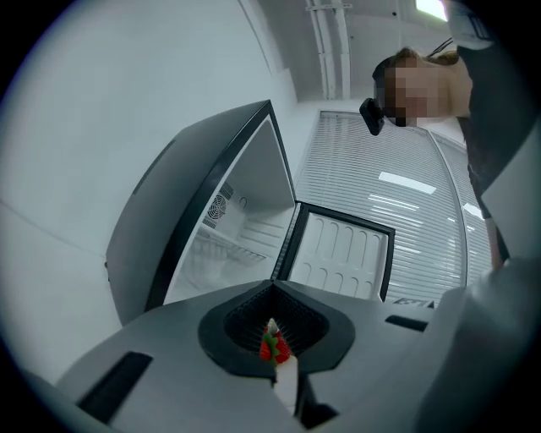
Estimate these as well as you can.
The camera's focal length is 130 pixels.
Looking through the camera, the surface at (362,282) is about 14.6 in away.
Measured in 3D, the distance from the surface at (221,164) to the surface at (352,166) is 31.3 in.
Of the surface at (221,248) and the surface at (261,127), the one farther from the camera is the surface at (221,248).
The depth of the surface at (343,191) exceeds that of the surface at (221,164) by 18.4 in.
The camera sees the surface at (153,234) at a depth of 4.9 in.
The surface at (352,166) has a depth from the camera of 26.2 in.
